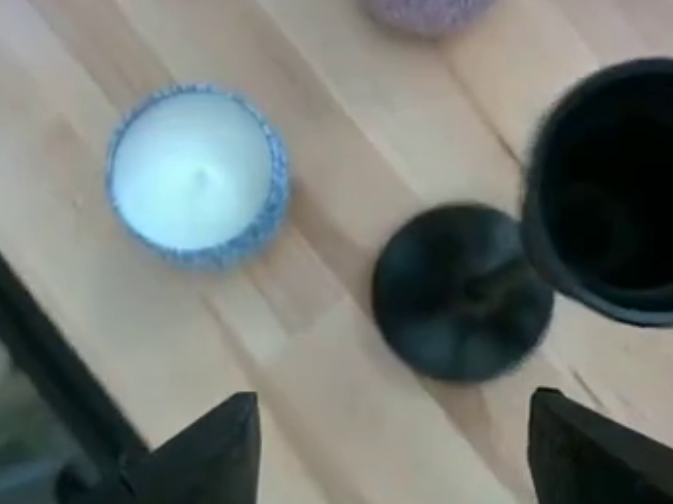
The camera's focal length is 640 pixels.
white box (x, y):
no white box in view
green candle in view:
no
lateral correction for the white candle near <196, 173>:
6.2 centimetres left
